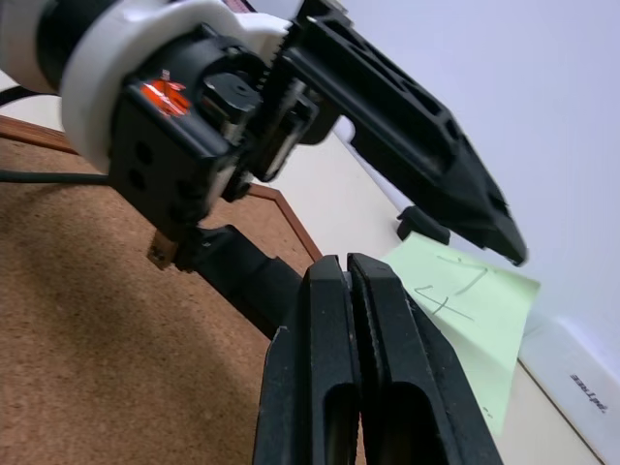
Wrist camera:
Camera-to-pixel column 422, row 166 range? Give it in cm. Tell me briefly.
Close to 9.8 centimeters.
Camera-to-pixel column 333, row 309 range? Give it in cm. Tell me briefly.
Close to 7.1 centimeters.
Camera-to-pixel column 210, row 419 range? Give it in cm. Tell me briefly.
Close to 16.5 centimeters.
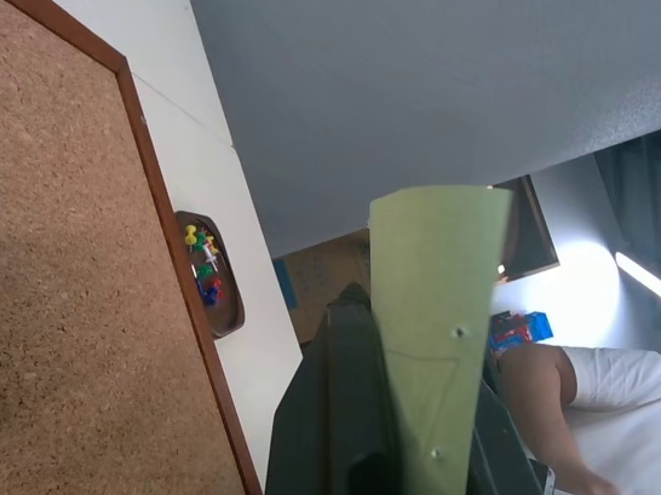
Camera-to-green note at column 435, row 274 range? Give it in cm. Tell me briefly.
Close to 6.2 centimeters.
Camera-to-person at column 575, row 407 range? Give it in cm. Tell me briefly.
Close to 81.0 centimeters.
Camera-to-pixel column 5, row 373 range? Give it in cm. Tell me briefly.
Close to 13.8 centimeters.
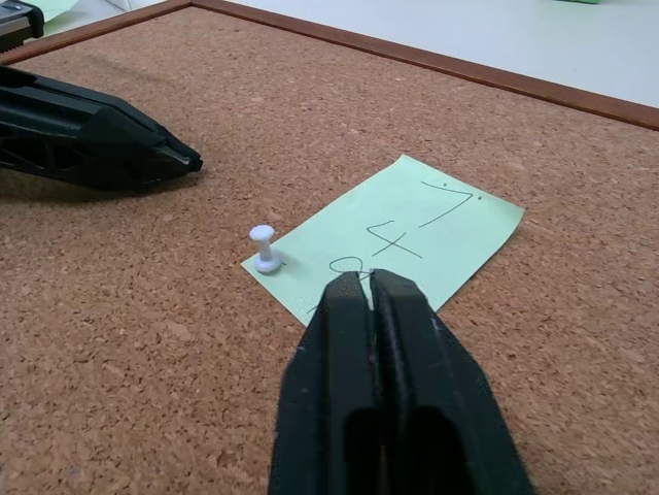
Camera-to-pixel column 355, row 305 range? Give it in cm. Tell me briefly.
Close to 7.9 centimeters.
Camera-to-white pushpin at column 266, row 248 range? Give it in cm. Tell me briefly.
Close to 11.2 centimeters.
Camera-to-pixel column 191, row 302 range? Give it in cm. Tell me briefly.
Close to 11.1 centimeters.
